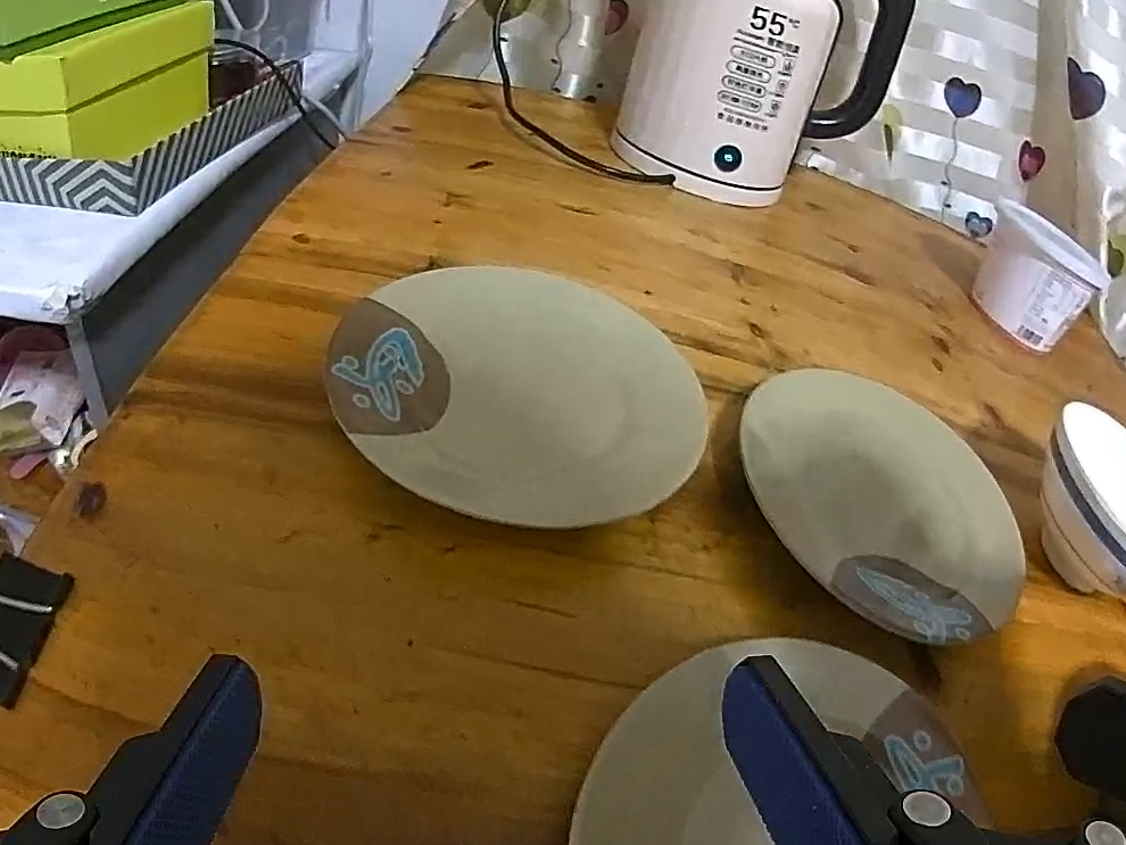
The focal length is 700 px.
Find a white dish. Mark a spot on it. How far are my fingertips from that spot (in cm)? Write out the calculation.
Where the fingertips would meet: at (483, 661), depth ≈ 13.1 cm
White dish: at (499, 391), depth ≈ 27.6 cm
Ahead = object depth - fingertip depth = 27.6 - 13.1 = 14.5 cm
Right of the fingertips ≈ 0.6 cm
Down from the fingertips ≈ -6.9 cm
Total distance = √(ahead² + right² + down²) = √(14.5² + 0.6² + (-6.9)²) = 16.1 cm
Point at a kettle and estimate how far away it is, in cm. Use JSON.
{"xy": [739, 32], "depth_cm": 37.8}
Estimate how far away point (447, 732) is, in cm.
19.0
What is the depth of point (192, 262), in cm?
44.1
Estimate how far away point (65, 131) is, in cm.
31.8
